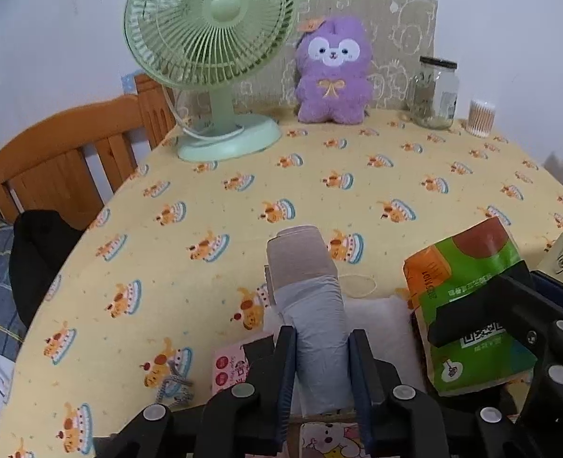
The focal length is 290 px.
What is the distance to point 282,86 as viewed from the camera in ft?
1.87

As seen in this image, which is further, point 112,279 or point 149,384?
point 112,279

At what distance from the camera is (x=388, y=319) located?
0.15 m

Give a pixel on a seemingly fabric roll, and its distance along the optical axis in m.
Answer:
(312, 304), 0.125 m

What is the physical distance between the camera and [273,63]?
21.27 inches

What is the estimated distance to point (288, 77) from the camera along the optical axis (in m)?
0.56

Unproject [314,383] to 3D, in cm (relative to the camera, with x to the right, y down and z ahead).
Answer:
(1.2, 6.2, 10.5)

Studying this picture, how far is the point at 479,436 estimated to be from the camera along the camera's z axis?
4.6 cm

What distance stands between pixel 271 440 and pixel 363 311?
112 mm

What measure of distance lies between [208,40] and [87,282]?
28.4 centimetres

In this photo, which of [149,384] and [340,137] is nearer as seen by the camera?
[149,384]

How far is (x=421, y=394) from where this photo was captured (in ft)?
0.21

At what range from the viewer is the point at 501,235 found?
0.338 feet

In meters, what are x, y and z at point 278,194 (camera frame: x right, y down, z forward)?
(-0.004, -0.037, 0.316)

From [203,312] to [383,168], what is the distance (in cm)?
27.5

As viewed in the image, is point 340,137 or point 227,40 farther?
point 340,137

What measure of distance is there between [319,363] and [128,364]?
0.14m

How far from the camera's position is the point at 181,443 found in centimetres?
6.1
